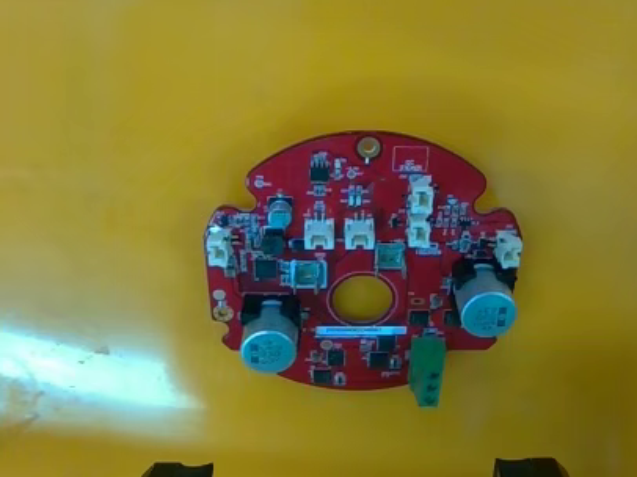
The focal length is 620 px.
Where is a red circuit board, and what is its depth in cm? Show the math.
Location: (330, 178)
Endpoints: (207, 260), (484, 260)
Size in pixels = 484 − 207 = 277 px
True size ≈ 8.1 cm
Distance from the camera = focal length × true size / size in pixels = 620 × 8.1 / 277 = 18.1 cm
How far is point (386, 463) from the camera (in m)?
0.215
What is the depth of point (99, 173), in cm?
17.8
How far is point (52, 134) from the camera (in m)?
0.174
